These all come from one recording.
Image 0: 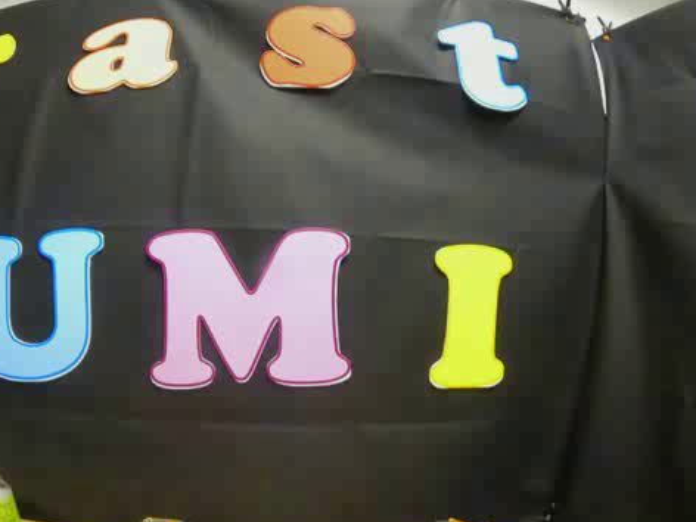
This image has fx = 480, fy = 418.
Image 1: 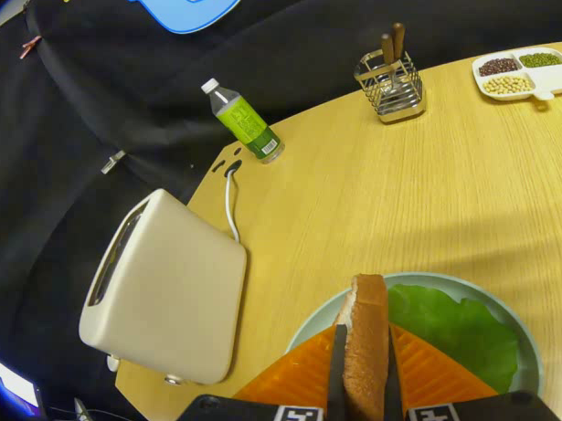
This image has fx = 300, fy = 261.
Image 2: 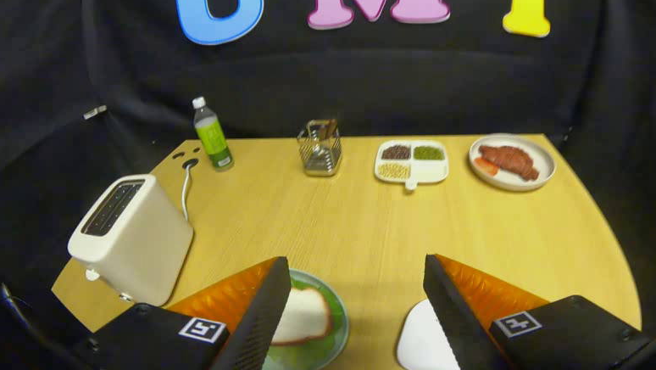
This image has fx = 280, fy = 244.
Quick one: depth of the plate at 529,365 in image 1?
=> About 108 millimeters.
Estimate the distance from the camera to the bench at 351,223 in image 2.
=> About 490 millimeters.
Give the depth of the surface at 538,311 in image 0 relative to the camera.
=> About 906 millimeters.
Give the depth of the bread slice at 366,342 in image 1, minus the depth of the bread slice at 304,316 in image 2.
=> -238 millimeters.
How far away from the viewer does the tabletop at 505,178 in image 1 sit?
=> About 228 millimeters.
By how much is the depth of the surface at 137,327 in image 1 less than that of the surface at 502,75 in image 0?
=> 727 millimeters.
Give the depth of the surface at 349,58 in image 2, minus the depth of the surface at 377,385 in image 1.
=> 558 millimeters.
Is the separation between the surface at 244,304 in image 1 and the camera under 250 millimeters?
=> Nope.
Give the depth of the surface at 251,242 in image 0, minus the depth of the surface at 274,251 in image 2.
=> 384 millimeters.
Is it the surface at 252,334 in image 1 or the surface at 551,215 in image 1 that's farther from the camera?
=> The surface at 252,334 in image 1.
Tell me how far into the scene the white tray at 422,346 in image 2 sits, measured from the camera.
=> About 272 millimeters.
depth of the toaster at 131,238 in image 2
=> About 326 millimeters.
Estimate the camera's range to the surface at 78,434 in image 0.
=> About 758 millimeters.
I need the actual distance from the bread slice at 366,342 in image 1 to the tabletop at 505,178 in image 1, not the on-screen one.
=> About 240 millimeters.
